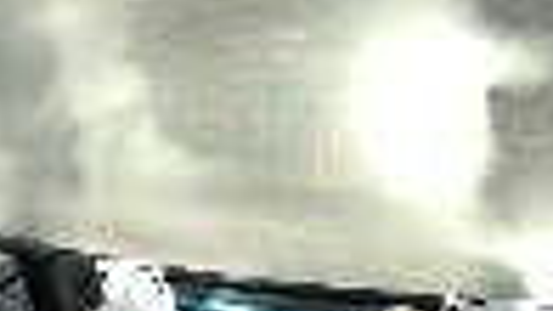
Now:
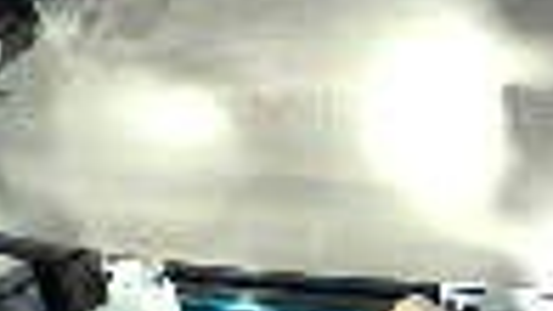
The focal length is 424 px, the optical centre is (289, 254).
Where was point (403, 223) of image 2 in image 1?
[401, 232]
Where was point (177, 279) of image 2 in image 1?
[175, 283]
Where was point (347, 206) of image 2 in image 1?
[345, 213]
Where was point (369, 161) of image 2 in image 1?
[371, 169]
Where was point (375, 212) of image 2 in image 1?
[373, 219]
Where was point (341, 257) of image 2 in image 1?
[339, 263]
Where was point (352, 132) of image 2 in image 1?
[355, 141]
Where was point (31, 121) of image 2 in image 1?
[25, 118]
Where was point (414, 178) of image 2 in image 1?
[416, 187]
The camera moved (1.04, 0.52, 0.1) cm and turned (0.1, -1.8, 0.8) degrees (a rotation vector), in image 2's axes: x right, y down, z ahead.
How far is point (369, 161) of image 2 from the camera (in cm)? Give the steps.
Match in image 1: (371, 169)
Lens distortion: small
With the camera's turn undone = (371, 169) rotated by (-0.1, 1.8, -0.8) degrees = (384, 168)
Shift in x = 384 - 369 = 15 px
Pixels from centre = 384 - 289 = 95 px
Depth = (focal length · move right - pixels from centre · move ahead) / shift = (424 · 1.04 - 95 · 0.1) / 15 = (440.96 - 9.5) / 15 = 431.46 / 15 = 28.8 cm
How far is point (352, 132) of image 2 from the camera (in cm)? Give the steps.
Match in image 1: (355, 141)
Lens distortion: small
With the camera's turn undone = (355, 141) rotated by (-0.1, 1.8, -0.8) degrees = (367, 140)
Shift in x = 367 - 352 = 15 px
Pixels from centre = 367 - 289 = 78 px
Depth = (focal length · move right - pixels from centre · move ahead) / shift = (424 · 1.04 - 78 · 0.1) / 15 = (440.96 - 7.8) / 15 = 433.16 / 15 = 28.9 cm
